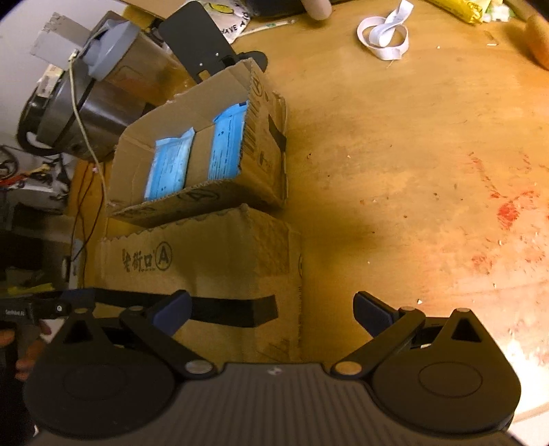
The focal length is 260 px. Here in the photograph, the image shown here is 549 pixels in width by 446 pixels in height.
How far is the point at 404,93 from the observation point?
8.49 inches

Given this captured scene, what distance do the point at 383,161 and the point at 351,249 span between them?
0.089 meters

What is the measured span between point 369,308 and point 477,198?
0.166m

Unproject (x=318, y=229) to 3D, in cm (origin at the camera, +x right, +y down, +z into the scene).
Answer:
(3.8, -0.8, 23.5)

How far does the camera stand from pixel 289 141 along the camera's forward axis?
26.2 cm

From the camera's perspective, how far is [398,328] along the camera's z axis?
0.245ft

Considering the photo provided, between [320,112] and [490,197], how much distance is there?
0.195 m

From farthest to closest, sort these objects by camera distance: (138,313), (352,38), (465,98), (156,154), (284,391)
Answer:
(156,154), (352,38), (465,98), (138,313), (284,391)

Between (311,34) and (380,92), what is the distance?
15.7 cm

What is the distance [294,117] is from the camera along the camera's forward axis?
26.4 cm

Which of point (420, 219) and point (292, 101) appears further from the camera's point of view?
point (292, 101)

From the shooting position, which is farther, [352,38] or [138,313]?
[352,38]

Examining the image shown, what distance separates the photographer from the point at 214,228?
198mm

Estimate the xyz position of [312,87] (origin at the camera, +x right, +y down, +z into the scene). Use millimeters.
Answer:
(41, -176, 261)

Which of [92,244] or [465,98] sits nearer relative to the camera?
[465,98]

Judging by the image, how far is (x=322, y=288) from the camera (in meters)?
0.225

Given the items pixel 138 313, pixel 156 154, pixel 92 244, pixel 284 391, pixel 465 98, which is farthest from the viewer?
pixel 92 244

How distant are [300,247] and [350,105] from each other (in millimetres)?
161

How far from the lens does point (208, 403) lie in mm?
44

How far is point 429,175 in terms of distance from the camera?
19.8 centimetres

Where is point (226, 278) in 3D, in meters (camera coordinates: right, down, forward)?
(-0.039, 0.031, 0.190)

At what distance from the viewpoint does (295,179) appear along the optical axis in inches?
9.92

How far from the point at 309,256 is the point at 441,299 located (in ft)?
0.416
